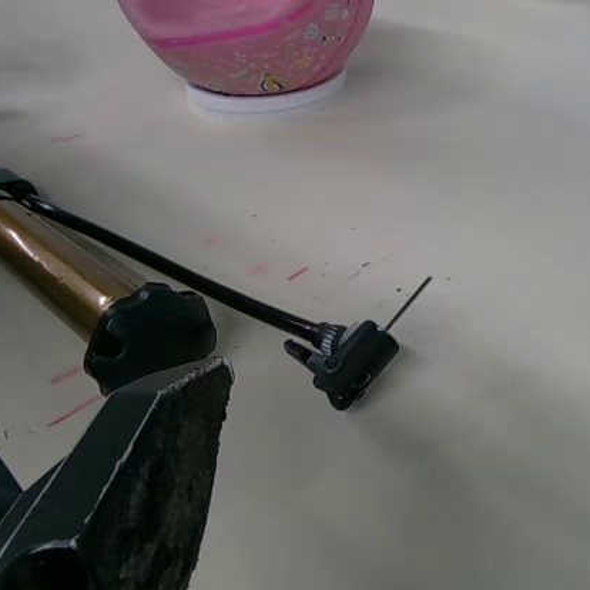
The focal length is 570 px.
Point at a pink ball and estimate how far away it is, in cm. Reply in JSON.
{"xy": [230, 46], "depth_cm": 33.9}
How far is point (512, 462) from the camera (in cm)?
16.9
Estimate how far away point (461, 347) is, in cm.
21.0
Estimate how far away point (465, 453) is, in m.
0.175
